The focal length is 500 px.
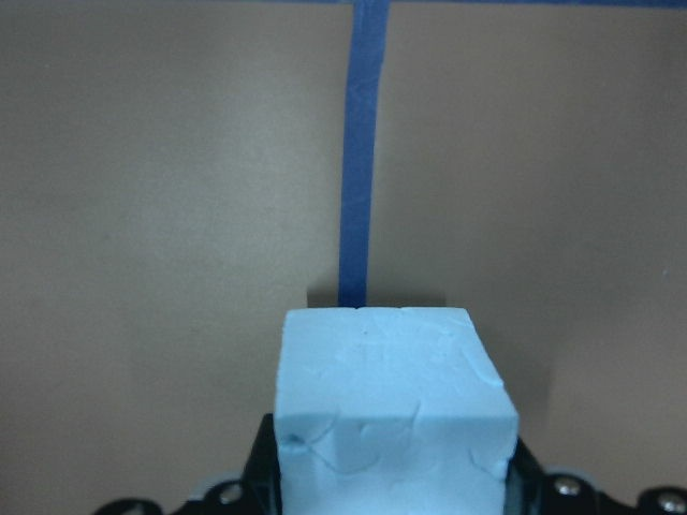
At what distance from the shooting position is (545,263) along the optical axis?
16.8 centimetres

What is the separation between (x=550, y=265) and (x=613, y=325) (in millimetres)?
32

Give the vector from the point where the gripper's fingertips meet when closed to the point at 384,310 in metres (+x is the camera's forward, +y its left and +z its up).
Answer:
(0.004, -0.001, 0.040)

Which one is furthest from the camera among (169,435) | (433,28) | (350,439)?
(169,435)

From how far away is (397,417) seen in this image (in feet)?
0.404

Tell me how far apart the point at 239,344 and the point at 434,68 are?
120 mm

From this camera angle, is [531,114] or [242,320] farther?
[242,320]

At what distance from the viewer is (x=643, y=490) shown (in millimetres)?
188

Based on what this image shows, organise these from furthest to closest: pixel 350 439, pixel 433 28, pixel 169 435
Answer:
1. pixel 169 435
2. pixel 433 28
3. pixel 350 439

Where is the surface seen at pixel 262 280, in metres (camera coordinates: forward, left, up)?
(0.181, 0.030, -0.008)

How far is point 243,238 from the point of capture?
0.176 metres

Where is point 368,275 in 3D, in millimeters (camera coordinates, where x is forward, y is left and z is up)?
(176, -8, -6)

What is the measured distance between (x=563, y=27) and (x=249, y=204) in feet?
0.364

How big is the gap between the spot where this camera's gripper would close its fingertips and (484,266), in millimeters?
66

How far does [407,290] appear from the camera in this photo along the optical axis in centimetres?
17.6

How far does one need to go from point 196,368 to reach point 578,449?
151 mm

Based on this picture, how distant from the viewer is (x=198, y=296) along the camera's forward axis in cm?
18.5

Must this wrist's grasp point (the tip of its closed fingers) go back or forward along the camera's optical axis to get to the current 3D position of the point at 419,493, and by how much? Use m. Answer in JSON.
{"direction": "back", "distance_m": 0.030}

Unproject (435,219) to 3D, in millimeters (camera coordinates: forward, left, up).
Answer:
(167, -30, 13)

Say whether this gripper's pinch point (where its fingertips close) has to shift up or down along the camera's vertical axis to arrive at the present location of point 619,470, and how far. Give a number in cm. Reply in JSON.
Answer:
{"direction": "down", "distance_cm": 2.5}

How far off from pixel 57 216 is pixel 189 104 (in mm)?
66

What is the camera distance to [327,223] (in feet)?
0.561

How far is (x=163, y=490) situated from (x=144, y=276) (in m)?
0.102

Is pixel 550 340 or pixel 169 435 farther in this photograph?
pixel 169 435

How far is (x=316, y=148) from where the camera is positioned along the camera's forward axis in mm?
163

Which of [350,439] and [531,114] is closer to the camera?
[350,439]

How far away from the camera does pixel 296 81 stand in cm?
15.6
